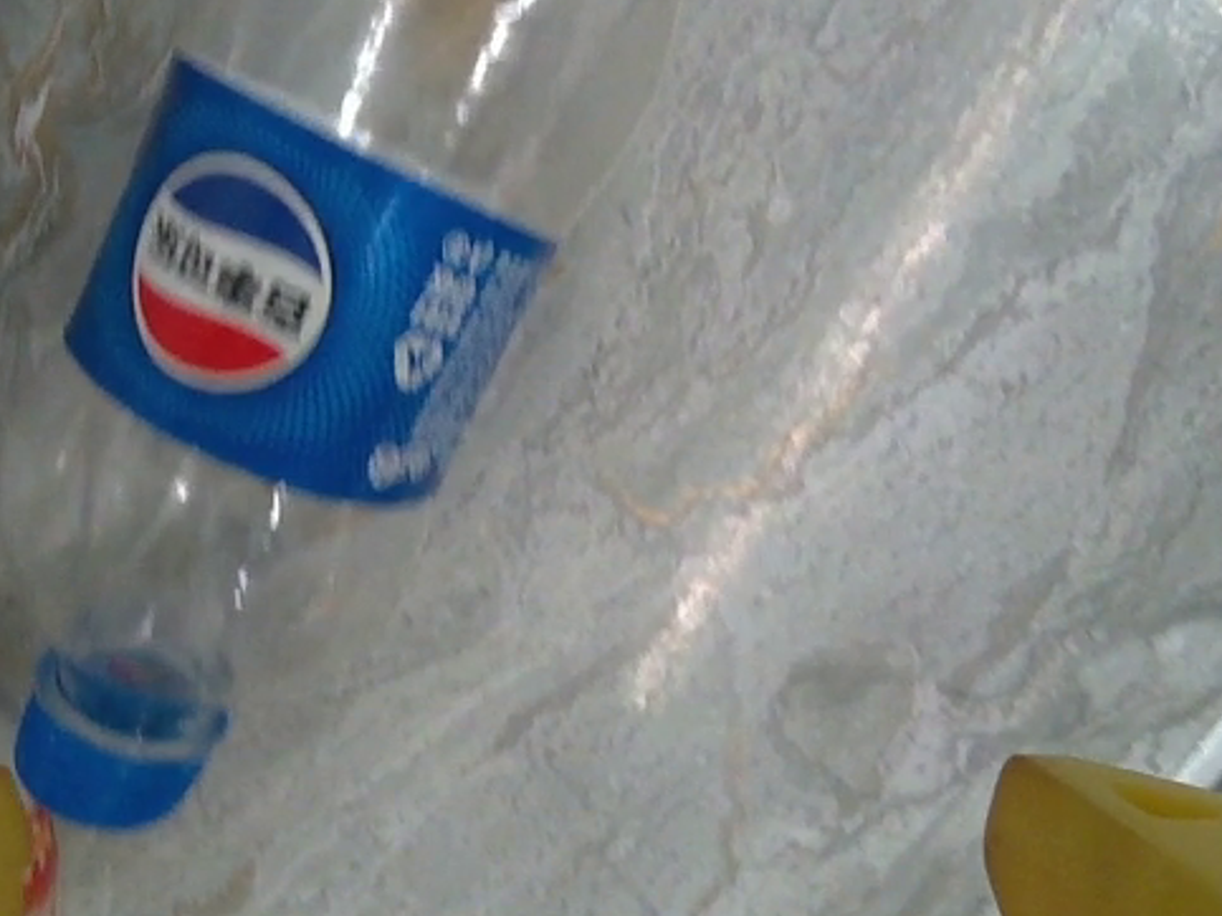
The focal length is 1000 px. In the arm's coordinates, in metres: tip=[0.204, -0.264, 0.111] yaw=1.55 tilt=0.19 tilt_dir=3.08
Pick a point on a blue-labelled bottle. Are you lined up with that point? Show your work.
Blue-labelled bottle: at (297, 304)
Spot straight below the gripper: (498, 506)
Gap right in the picture ≈ -0.023 m
Gap up in the picture ≈ 0.045 m
Picture right, in the arm's axes = (cos(yaw), sin(yaw)) = (cos(1.55), sin(1.55)) = (0.021, 1.000)
Picture up, in the arm's axes = (-sin(yaw), cos(yaw)) = (-1.000, 0.021)
Move = gap right × picture right + gap up × picture up = -0.023 × (0.021, 1.000) + 0.045 × (-1.000, 0.021) = (-0.045, -0.022) m
New position = tip + move = (0.204, -0.264) + (-0.045, -0.022) = (0.159, -0.286) m
Length of the move = √((-0.045)² + (-0.022)²) = 0.050 m
Lined up (within 0.02 m)? 0.050 ≥ 0.02, so no
